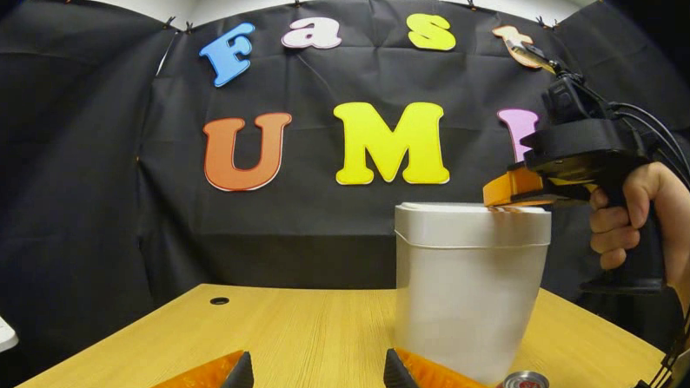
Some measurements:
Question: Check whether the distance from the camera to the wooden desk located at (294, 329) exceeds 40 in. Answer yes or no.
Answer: no

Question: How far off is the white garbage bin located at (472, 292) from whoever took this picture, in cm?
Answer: The depth is 27.3 cm.

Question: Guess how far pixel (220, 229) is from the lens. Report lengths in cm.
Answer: Somewhere near 77.6 cm.

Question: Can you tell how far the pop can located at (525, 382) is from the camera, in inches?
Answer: Roughly 9.4 in from the viewpoint.

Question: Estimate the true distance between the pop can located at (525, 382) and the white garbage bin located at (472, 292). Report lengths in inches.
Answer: Approximately 7.9 in.

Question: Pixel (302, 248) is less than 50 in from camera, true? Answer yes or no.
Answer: yes

